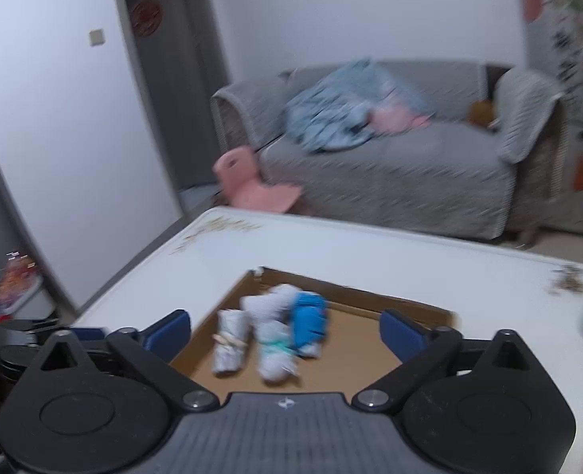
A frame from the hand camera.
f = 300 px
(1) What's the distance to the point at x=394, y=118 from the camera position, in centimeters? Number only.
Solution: 132.6
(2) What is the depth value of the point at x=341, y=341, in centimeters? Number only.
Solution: 38.9
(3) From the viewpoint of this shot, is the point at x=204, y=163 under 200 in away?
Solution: yes
